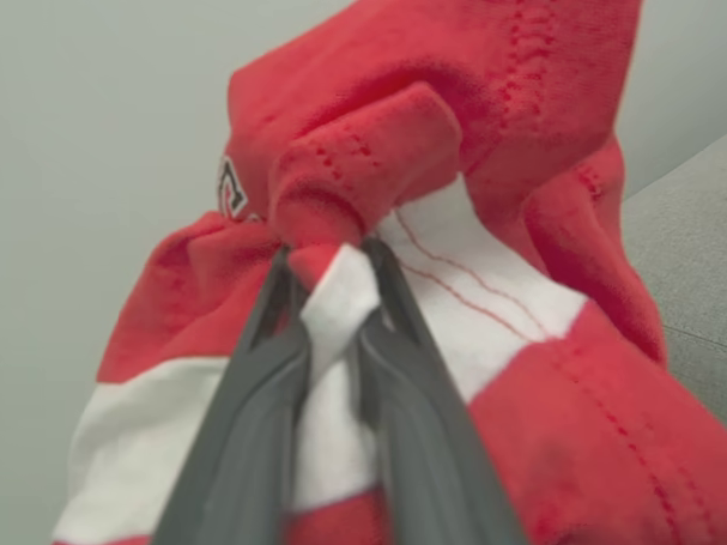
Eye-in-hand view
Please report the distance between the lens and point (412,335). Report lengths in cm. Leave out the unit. 7.9
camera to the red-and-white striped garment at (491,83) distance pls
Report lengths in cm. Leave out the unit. 9.1
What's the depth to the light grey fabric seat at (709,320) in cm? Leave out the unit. 45.4
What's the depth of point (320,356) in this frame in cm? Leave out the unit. 8.1
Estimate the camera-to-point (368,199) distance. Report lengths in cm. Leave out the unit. 8.9
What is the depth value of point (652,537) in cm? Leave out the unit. 7.9
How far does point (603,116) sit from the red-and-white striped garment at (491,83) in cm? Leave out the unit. 1.9
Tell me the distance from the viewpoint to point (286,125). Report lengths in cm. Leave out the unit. 9.1
